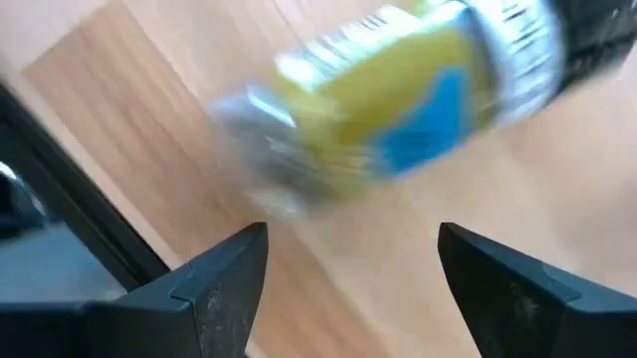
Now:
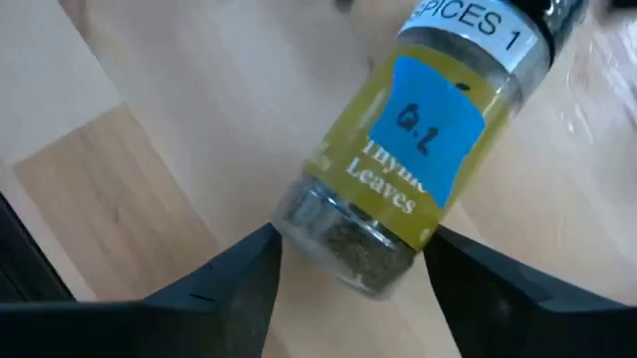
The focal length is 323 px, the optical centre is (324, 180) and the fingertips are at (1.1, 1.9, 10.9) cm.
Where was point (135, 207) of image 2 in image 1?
[144, 105]
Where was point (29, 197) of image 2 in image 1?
[46, 102]
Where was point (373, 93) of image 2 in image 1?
out of view
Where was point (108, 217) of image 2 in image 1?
[121, 116]
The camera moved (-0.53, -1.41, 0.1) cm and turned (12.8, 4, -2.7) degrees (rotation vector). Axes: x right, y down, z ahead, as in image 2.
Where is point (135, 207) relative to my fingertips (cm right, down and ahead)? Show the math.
In image 1: (144, 105)
Lens distortion: small
With the camera's turn undone = (144, 105) rotated by (-12.8, -4, 2.7) degrees = (121, 168)
Parallax in y = 168 − 207 = -39 px
Pixels from centre = 168 − 180 = -12 px
Depth = (focal length × move down − pixels from centre × move ahead) / parallax = (323 × (-1.41) − (-12) × 0.1) / (-39) = (-455.43 − (-1.2)) / (-39) = -454.23 / (-39) = 11.6 cm
Right of the camera = (x − centre x) × depth / focal length = (135 − 324) × 11.6 / 323 = -6.8 cm
Down from the camera = (y − centre y) × depth / focal length = (207 − 180) × 11.6 / 323 = 1.0 cm
Offset = (right, down, depth) − fingertips = (-6.8, 1.0, 11.6) − (1.1, 1.9, 10.9) = (-7.9, -0.9, 0.7) cm
Between the fingers? no
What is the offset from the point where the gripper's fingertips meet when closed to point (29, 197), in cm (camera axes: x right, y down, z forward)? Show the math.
In image 1: (46, 102)
Lens distortion: small
With the camera's turn undone = (46, 102) rotated by (-12.8, -4, 2.7) degrees = (17, 159)
Parallax in y = 159 − 197 = -38 px
Pixels from centre = 159 − 180 = -21 px
Depth = (focal length × move down − pixels from centre × move ahead) / parallax = (323 × (-1.41) − (-21) × 0.1) / (-38) = (-455.43 − (-2.1)) / (-38) = -453.33 / (-38) = 11.9 cm
Right of the camera = (x − centre x) × depth / focal length = (29 − 324) × 11.9 / 323 = -10.9 cm
Down from the camera = (y − centre y) × depth / focal length = (197 − 180) × 11.9 / 323 = 0.6 cm
Offset = (right, down, depth) − fingertips = (-10.9, 0.6, 11.9) − (1.1, 1.9, 10.9) = (-12.0, -1.3, 1.0) cm
Between the fingers? no
